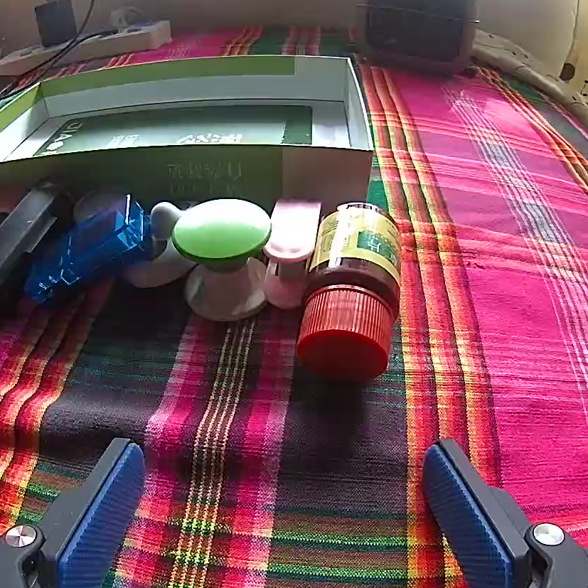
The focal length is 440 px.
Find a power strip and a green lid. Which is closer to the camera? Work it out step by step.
Power strip: pixel (146, 37), depth ≈ 41.9 cm
Green lid: pixel (220, 229), depth ≈ 14.1 cm
Depths: 14.1 < 41.9
Closer to the camera: green lid
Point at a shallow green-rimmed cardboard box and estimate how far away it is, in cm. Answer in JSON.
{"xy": [264, 129], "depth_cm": 25.0}
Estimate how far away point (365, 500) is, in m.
0.11
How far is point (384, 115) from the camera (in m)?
0.28
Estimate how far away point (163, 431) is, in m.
0.12
